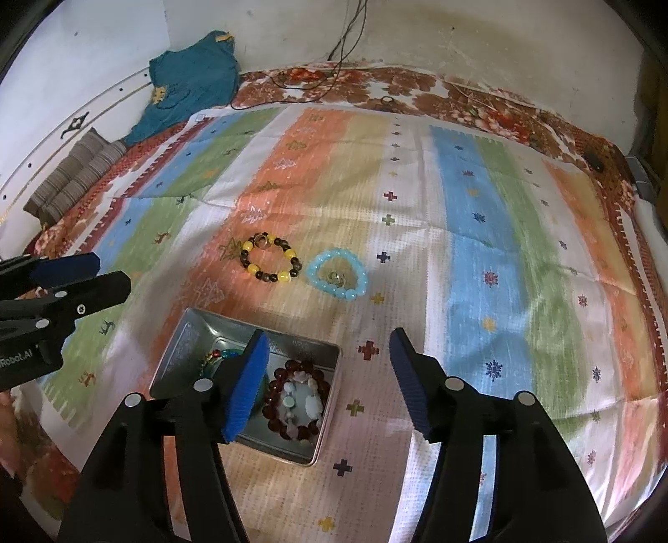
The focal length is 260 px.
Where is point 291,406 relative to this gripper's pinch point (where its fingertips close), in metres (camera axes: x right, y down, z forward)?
(-0.039, 0.082, 0.076)

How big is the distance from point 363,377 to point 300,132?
0.490 meters

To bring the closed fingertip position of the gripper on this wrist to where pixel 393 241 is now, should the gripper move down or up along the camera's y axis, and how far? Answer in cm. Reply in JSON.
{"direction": "up", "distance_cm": 7.5}

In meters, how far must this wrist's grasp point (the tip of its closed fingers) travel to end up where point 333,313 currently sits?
0.135

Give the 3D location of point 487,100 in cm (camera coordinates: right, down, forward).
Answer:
(49.7, -55.7, 57.3)

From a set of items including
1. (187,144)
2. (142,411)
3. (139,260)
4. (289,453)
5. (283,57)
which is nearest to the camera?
(142,411)

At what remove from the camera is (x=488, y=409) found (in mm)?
59

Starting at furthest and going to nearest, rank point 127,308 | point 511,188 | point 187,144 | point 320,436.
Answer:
point 187,144, point 511,188, point 127,308, point 320,436

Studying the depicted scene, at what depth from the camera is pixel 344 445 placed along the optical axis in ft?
0.598

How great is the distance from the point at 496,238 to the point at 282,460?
0.365m

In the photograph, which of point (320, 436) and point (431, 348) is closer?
point (320, 436)

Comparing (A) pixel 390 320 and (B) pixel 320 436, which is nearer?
(B) pixel 320 436

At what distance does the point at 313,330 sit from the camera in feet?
0.835

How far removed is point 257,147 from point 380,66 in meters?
0.603

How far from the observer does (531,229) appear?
0.326 meters

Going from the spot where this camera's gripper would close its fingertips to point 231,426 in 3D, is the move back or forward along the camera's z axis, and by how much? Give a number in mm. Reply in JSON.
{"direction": "back", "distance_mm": 62}

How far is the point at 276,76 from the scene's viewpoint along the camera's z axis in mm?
723

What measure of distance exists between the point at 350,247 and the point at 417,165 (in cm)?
22.7

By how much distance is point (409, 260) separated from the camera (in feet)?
0.965

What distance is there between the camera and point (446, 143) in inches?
18.46

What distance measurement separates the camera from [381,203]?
34.8 cm

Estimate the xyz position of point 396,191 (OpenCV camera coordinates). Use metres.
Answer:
(0.095, -0.124, 0.365)

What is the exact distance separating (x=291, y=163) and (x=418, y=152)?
243mm

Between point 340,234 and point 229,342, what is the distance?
0.607 ft

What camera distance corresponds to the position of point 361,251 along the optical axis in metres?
0.306

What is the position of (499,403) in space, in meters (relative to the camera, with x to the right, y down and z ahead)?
(0.052, 0.041, 0.061)

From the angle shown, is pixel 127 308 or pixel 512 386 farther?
pixel 127 308
